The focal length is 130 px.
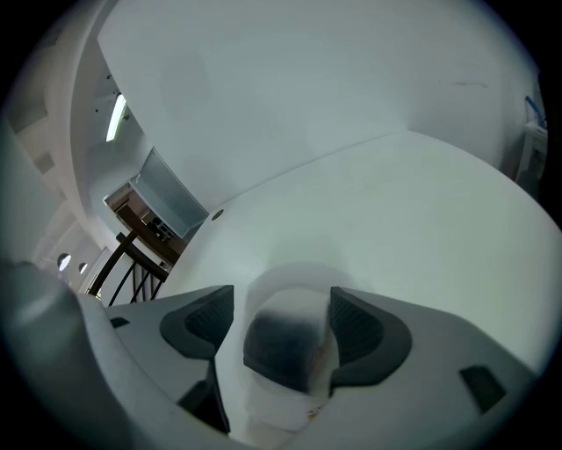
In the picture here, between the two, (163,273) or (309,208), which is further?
(163,273)

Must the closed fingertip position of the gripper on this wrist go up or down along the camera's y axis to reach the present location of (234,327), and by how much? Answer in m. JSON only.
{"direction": "down", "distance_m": 0.075}

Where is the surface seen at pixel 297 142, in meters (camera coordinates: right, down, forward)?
(0.053, -0.247, 0.369)

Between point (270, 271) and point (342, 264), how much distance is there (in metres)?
0.095

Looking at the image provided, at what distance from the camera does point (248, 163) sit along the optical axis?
0.430 meters

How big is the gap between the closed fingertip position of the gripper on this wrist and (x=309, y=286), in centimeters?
5.3

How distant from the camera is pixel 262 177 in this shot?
461mm

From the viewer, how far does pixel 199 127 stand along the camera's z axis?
35.5 centimetres

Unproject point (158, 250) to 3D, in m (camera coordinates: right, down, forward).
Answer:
(-1.457, 0.329, 1.246)

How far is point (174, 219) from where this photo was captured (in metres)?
3.821

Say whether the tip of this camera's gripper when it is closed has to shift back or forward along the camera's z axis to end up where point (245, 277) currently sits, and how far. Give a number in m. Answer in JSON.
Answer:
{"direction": "forward", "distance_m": 0.084}

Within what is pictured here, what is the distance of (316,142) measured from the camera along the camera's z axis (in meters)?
0.360

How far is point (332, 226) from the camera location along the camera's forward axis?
0.183 meters

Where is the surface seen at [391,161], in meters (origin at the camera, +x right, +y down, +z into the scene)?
(0.236, -0.132, 0.218)

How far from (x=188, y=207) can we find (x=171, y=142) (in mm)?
3983

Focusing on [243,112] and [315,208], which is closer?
[315,208]

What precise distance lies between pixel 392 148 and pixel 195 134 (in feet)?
2.002

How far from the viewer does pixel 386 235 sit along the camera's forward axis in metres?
0.132

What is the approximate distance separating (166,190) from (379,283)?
4801 millimetres

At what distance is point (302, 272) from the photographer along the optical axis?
15.4cm

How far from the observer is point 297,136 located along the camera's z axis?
356 mm

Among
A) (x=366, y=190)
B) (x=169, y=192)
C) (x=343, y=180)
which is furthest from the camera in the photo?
(x=169, y=192)

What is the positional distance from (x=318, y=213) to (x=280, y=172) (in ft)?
0.914

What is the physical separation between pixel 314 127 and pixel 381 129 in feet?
0.687

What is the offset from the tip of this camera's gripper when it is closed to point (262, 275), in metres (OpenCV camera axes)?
(-0.018, 0.021, 0.073)

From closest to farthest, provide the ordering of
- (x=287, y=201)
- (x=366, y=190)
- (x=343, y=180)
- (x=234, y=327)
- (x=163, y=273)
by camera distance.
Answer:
(x=234, y=327)
(x=366, y=190)
(x=343, y=180)
(x=287, y=201)
(x=163, y=273)

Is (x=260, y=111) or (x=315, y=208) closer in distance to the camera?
(x=315, y=208)
